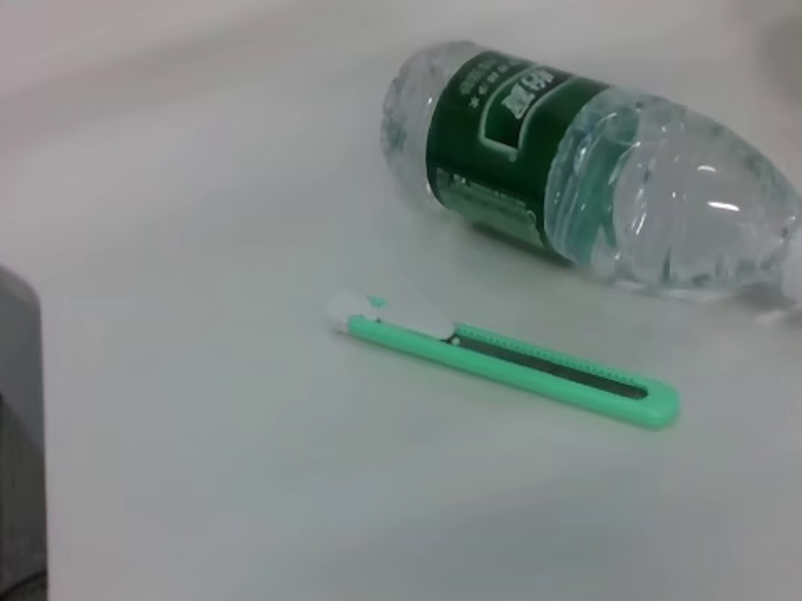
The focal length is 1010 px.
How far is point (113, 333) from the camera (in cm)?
38.2
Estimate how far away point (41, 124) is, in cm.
49.6
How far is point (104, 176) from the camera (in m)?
0.46
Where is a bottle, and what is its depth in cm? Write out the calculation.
Pixel: (622, 183)
Endpoints: (592, 274), (663, 98)
Size in pixels = √((663 - 592)² + (274 - 98)²) = 190 px
True size ≈ 6.1 cm
Distance from the camera = focal length · true size / size in pixels = 1010 · 6.1 / 190 = 32.4 cm
